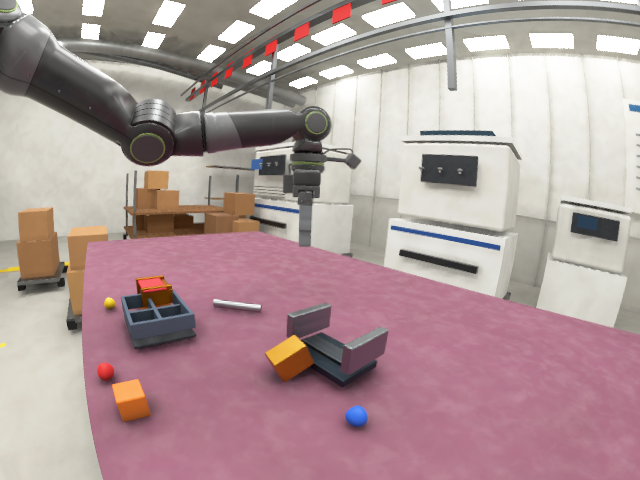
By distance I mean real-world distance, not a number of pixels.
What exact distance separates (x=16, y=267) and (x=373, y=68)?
7771mm

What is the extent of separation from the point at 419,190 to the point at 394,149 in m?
3.098

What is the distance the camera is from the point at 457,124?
4673 mm

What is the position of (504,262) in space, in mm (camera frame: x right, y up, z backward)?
(1854, -226, -2473)

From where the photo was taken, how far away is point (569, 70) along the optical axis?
292.2 centimetres

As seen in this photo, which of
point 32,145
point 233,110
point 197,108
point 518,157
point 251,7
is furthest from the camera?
point 233,110

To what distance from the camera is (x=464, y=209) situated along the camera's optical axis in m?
2.644

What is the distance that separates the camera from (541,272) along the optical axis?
375.4 centimetres

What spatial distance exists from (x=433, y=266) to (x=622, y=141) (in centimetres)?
400.2

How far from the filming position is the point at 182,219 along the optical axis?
15.981ft

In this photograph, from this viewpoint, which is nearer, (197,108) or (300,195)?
(300,195)

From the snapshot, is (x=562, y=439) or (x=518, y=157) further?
(x=518, y=157)

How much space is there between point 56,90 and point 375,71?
694.3 centimetres

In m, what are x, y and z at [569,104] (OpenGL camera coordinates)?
(4.112, 2.233, -3.083)

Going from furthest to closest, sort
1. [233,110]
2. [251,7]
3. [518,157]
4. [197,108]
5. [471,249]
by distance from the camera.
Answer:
[233,110] > [197,108] > [251,7] > [518,157] > [471,249]

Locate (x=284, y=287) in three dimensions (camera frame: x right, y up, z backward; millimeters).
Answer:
(-108, -145, -863)

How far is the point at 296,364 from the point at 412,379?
0.201 metres

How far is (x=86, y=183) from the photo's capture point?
492.2 centimetres

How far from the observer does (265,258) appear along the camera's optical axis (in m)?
1.196

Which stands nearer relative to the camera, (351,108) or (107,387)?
(107,387)

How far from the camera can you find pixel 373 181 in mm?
6201

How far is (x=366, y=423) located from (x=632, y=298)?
535.3 centimetres

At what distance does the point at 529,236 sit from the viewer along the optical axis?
3.895m
